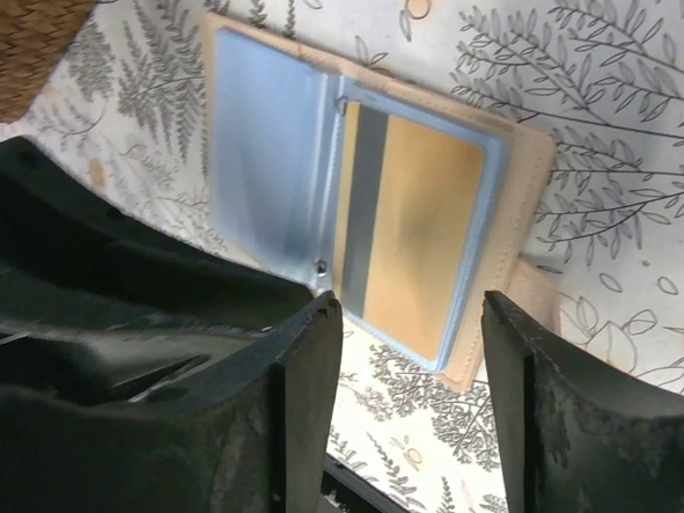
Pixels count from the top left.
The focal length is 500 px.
Seen from the wrist camera, the brown woven basket seen at (6, 6) is offset from the fingertips by 19.0 cm to the left.
Moving straight along its axis, the tool tip reaches the level of the brown woven basket seen at (6, 6) after 15.0 cm.
